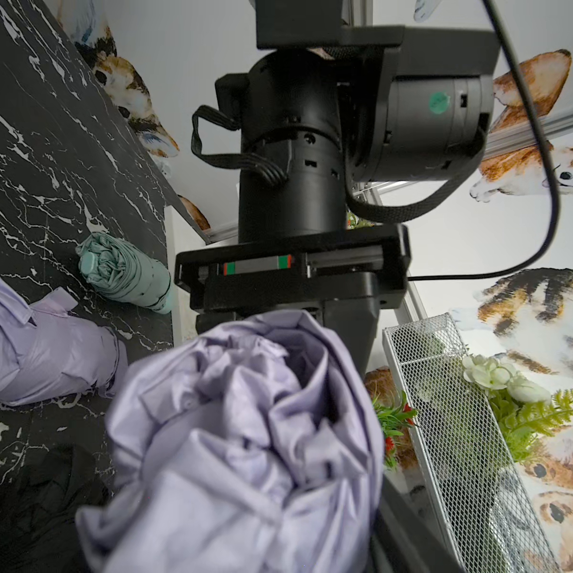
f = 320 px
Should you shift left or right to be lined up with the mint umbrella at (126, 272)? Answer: left
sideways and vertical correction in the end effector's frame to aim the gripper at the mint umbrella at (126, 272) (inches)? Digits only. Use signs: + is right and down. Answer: (-5.6, 1.8)
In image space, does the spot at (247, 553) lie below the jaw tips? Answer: yes
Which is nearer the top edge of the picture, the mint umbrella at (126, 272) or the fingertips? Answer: the mint umbrella at (126, 272)
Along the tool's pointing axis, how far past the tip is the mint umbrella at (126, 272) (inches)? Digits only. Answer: 9.5
